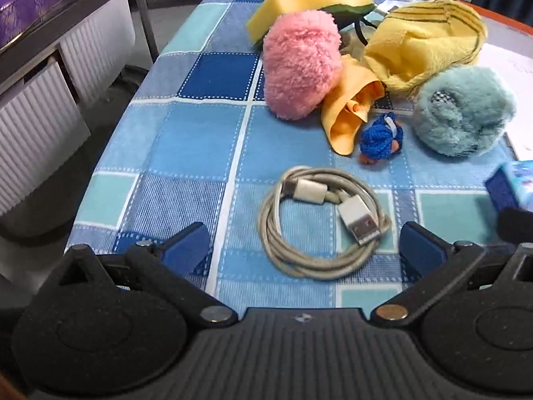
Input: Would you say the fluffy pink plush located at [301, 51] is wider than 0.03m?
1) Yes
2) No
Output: 1
